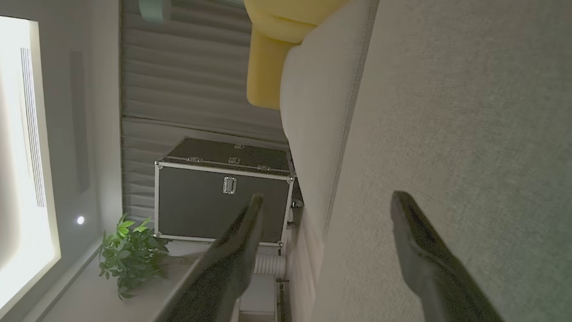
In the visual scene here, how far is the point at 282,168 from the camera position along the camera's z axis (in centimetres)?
297.1

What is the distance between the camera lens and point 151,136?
147.44 inches

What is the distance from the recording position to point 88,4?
129.94 inches

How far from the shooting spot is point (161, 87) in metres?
3.604

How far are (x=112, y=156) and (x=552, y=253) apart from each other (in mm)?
4155

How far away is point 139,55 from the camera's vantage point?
3.515 m

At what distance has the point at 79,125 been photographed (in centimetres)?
342.2

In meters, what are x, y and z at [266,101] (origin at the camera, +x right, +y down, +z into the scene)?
(-0.166, -0.533, 2.876)

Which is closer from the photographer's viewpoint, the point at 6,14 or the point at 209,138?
the point at 6,14

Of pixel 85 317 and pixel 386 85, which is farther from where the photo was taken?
pixel 85 317

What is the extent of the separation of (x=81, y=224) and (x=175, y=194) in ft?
5.187

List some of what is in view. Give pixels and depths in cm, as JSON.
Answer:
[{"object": "leafy green potted plant", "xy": [129, 254], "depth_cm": 314.4}, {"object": "black metal-edged flight case", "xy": [223, 191], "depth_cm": 279.5}]

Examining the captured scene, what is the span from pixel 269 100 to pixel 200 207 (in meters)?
1.132

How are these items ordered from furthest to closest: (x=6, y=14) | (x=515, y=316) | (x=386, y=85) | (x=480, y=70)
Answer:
(x=6, y=14)
(x=386, y=85)
(x=480, y=70)
(x=515, y=316)

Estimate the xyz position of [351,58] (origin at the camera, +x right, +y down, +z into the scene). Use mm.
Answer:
(131, -205, 624)

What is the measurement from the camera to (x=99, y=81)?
350.5cm

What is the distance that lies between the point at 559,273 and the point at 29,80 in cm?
336.7

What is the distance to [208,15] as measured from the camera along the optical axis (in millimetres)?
3402
